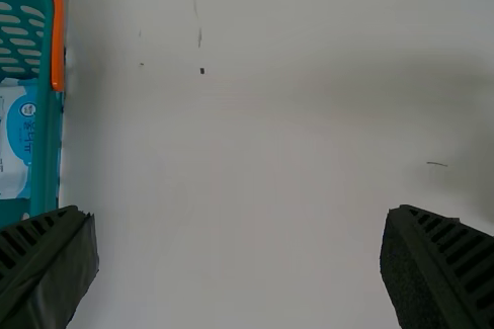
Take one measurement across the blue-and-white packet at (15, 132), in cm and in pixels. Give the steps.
Physical size ≈ 14.1 cm
Opposite edges: (15, 79), (15, 197)
Size in pixels = 197 - 79 = 118 px
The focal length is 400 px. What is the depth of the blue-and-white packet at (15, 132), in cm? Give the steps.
Depth = focal length * physical size / size in pixels = 400 * 14.1 / 118 = 47.8 cm
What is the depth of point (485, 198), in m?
0.407
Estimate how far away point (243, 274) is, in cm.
35.9
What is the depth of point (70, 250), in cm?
9.5
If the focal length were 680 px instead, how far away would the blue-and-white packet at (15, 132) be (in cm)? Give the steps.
Depth = focal length * physical size / size in pixels = 680 * 14.1 / 118 = 81.3 cm
